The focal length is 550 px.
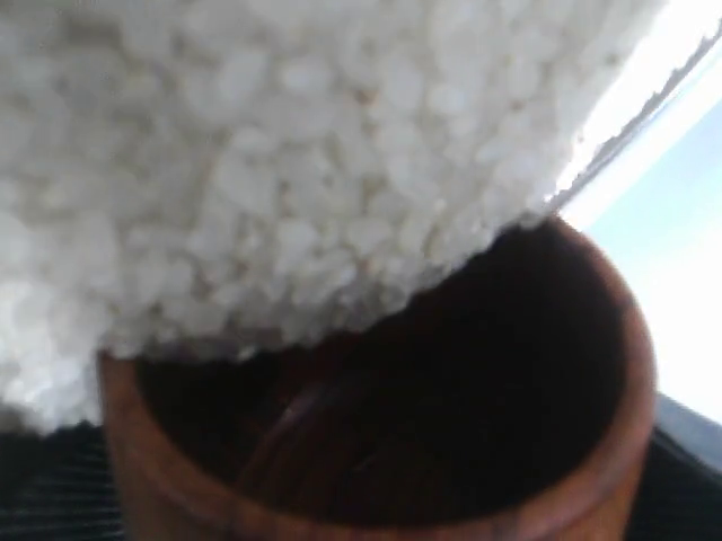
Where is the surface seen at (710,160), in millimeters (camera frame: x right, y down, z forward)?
(290, -73, 464)

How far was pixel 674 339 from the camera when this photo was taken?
0.497 metres

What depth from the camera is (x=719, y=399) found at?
47.9 cm

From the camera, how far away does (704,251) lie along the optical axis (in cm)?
47.4

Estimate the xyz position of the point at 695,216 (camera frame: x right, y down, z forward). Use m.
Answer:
(0.284, -0.027, 0.475)

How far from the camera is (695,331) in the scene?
1.591ft

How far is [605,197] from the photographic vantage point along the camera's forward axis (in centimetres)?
34.8

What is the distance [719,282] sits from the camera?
0.469 m

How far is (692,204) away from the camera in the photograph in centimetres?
47.6

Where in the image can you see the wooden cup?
[170,496]

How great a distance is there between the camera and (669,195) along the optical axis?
1.594 feet

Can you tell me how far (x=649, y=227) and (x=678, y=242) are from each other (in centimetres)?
2.7

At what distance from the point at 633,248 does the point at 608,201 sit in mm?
178
